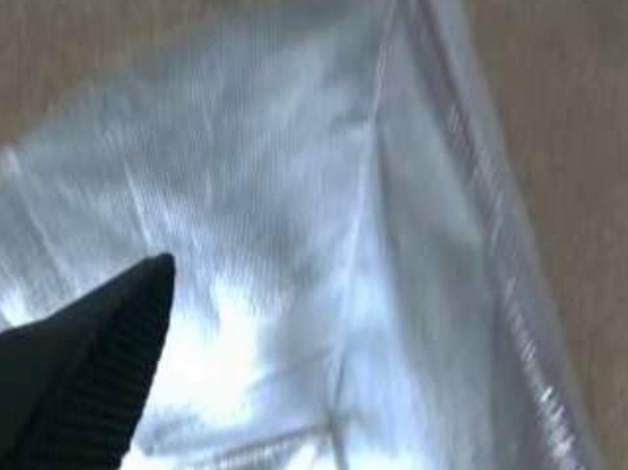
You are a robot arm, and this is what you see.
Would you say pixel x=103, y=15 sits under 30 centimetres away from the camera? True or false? false
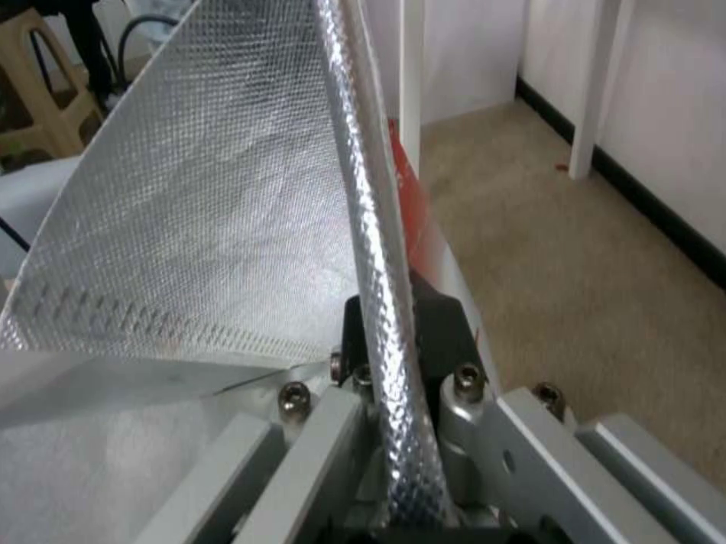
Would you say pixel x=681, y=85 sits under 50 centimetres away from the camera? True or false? false
